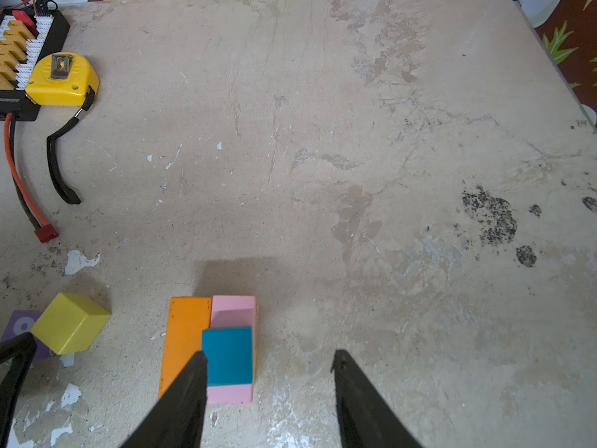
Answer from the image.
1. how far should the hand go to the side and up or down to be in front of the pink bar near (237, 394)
Left: 19 mm, down: 72 mm.
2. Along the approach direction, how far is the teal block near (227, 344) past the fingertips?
43 mm.
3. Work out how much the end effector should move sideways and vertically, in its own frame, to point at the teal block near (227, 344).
Left: 24 mm, down: 41 mm.
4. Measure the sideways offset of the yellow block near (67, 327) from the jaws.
Left: 142 mm.
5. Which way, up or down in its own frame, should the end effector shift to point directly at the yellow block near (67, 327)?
Down.
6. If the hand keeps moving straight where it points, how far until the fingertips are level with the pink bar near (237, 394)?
33 mm.
